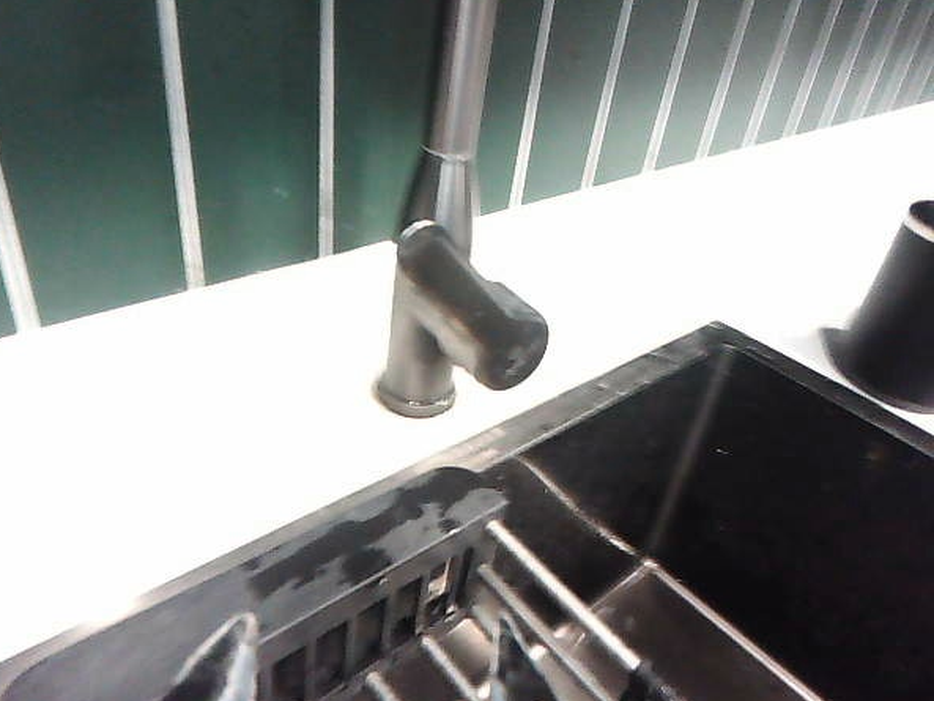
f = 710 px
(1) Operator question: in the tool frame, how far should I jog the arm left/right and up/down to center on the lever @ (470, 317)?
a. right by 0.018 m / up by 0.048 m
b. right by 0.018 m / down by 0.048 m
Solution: b
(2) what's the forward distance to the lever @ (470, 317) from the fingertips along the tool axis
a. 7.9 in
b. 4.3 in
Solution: a
